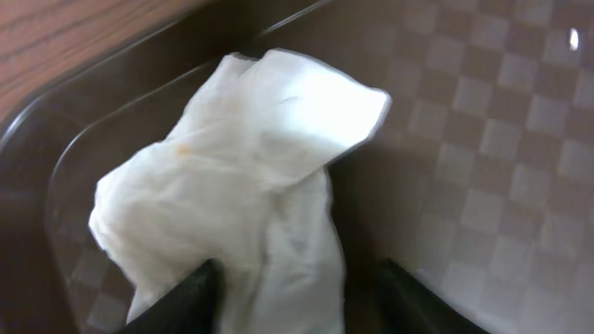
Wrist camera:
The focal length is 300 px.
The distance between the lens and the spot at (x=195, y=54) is 117 millimeters.
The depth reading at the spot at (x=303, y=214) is 95 millimeters.
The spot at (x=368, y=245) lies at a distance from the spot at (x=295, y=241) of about 27 millimeters.
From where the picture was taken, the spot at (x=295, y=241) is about 93 millimeters away.
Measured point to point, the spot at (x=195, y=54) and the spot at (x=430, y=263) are 114 millimeters apart.
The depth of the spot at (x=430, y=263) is 99 millimeters.
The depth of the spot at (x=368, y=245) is 102 millimeters.
